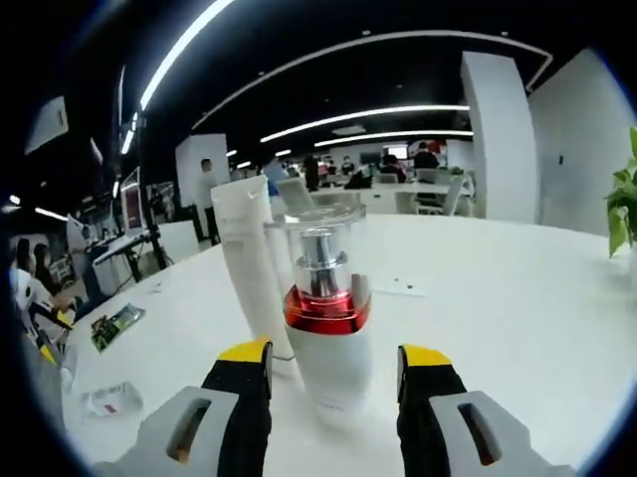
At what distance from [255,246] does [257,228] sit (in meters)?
0.013

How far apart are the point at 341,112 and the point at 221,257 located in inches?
181.86

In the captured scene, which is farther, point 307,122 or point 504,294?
point 307,122

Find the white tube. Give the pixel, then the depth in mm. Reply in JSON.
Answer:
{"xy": [254, 263], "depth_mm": 139}

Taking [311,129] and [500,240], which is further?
[311,129]

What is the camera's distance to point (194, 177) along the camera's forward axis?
3.626 metres

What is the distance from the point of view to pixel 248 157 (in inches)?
181.94

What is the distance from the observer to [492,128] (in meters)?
1.552

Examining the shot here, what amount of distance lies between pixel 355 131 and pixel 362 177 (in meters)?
2.782

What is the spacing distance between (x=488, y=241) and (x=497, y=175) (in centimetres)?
206.9

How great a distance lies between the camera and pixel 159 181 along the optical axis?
12.084ft

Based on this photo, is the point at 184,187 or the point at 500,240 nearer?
the point at 500,240

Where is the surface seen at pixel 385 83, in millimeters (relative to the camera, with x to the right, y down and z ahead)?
(928, -2866, 2722)

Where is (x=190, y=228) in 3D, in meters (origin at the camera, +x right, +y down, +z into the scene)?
(-1.436, -0.217, 1.786)

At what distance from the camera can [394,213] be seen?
2.101 meters

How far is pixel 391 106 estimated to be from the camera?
11.834 ft

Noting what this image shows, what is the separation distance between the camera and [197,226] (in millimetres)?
3804

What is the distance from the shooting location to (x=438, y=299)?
10.93 inches

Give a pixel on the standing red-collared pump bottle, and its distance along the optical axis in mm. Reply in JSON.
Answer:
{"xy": [327, 343], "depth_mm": 91}
